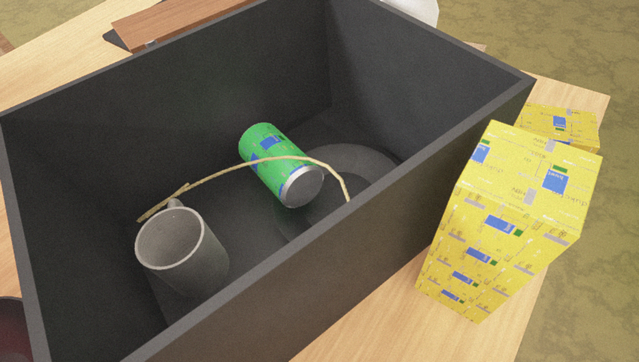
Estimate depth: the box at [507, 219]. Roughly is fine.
23 cm.

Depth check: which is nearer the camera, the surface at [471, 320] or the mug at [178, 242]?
The surface at [471, 320].

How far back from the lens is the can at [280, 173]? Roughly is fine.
42 cm.

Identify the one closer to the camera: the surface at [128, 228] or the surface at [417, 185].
The surface at [417, 185].

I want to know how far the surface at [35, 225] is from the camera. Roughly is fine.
26 cm.

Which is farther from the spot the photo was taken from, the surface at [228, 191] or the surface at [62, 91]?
The surface at [228, 191].

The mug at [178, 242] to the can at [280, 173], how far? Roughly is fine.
16 cm.

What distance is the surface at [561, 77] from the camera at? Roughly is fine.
166 cm.

